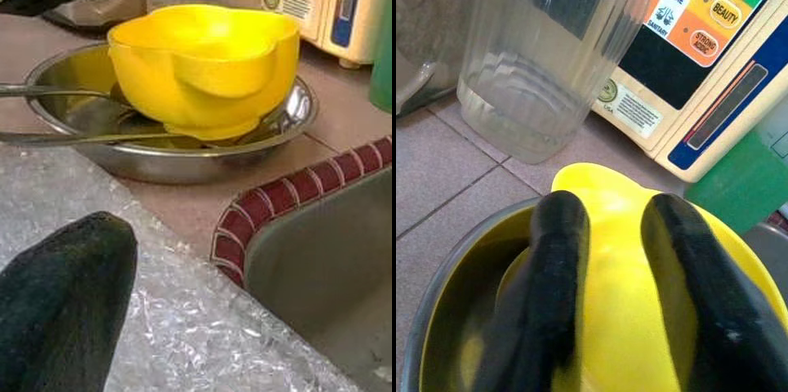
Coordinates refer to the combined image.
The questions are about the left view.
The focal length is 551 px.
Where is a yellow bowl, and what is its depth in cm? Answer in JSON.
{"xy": [203, 63], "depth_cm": 24.8}
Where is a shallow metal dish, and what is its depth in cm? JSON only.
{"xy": [275, 121], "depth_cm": 32.6}
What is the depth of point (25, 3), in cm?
22.9
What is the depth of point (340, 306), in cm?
38.9
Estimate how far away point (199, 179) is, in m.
0.276
